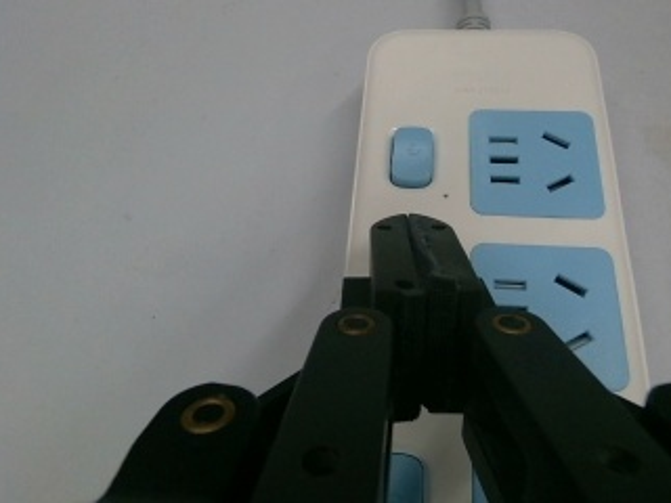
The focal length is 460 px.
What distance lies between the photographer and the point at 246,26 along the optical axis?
19.6 centimetres

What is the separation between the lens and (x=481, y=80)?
0.133 m

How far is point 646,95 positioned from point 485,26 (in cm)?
6.6

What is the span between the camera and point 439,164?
12.3 centimetres

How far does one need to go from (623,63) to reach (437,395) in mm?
159

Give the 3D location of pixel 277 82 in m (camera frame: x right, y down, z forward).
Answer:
(-0.022, -0.067, 0.181)

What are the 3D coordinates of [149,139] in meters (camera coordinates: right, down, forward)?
(-0.070, -0.043, 0.178)

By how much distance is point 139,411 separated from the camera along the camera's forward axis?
0.450ft

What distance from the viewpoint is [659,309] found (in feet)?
0.417

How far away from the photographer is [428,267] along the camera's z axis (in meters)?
0.081

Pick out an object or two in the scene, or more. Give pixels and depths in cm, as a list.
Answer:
- power strip (550,124): 12.3 cm

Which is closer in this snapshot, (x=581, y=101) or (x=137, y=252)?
(x=581, y=101)

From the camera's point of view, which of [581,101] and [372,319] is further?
[581,101]

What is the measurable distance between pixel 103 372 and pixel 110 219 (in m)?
0.054

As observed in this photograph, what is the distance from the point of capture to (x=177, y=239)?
15.9 cm

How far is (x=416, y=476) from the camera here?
9.3 cm

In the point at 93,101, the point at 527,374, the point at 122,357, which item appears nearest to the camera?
the point at 527,374

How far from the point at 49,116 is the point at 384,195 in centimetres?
14.8
